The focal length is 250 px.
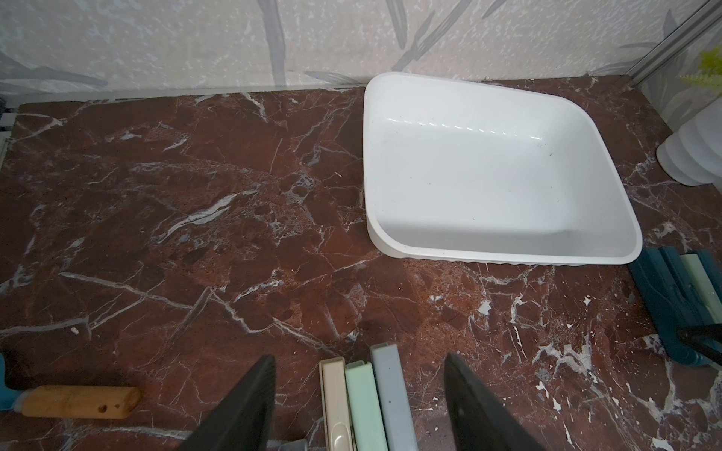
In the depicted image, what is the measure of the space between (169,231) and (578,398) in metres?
0.520

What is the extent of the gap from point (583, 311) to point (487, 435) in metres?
0.397

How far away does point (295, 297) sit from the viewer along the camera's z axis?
0.294 metres

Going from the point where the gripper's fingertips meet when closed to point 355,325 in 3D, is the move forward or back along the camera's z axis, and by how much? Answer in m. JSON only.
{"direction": "forward", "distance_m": 0.198}

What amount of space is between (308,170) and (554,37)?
526mm

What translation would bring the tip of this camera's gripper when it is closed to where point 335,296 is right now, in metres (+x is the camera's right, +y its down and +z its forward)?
(-0.028, 0.031, 0.206)

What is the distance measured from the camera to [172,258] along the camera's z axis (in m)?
0.289

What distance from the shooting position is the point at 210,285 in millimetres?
285

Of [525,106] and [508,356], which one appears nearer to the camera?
[508,356]

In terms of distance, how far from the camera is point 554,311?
33.7cm

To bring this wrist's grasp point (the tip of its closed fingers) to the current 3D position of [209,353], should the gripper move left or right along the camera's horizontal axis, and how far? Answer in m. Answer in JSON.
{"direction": "left", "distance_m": 0.155}

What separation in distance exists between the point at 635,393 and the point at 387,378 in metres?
0.328

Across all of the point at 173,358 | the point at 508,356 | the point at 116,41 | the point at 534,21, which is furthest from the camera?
the point at 534,21

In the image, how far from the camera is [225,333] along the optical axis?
271 millimetres

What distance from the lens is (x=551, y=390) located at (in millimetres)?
299

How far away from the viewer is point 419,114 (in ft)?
1.313

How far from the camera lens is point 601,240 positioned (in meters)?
0.345

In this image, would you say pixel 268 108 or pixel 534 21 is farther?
pixel 534 21

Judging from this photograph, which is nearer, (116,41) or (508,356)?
(508,356)

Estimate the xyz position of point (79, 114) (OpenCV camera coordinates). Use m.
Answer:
(-0.374, -0.136, 0.336)

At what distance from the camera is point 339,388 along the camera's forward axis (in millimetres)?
237

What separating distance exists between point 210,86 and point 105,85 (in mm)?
137

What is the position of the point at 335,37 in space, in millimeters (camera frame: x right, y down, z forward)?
(-35, -267, 386)

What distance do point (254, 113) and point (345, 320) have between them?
30.9 centimetres

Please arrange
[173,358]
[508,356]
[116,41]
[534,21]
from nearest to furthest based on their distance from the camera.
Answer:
[173,358]
[508,356]
[116,41]
[534,21]

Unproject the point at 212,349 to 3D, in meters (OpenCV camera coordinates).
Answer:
(-0.153, 0.123, 0.263)

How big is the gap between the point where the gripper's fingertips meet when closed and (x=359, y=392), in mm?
174
